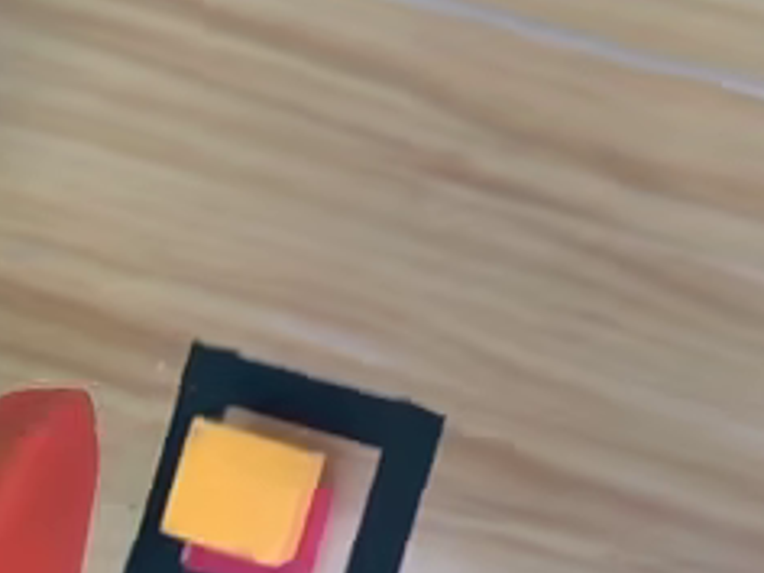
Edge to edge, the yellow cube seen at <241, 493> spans 4 centimeters.
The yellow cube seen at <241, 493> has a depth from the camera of 41 centimeters.
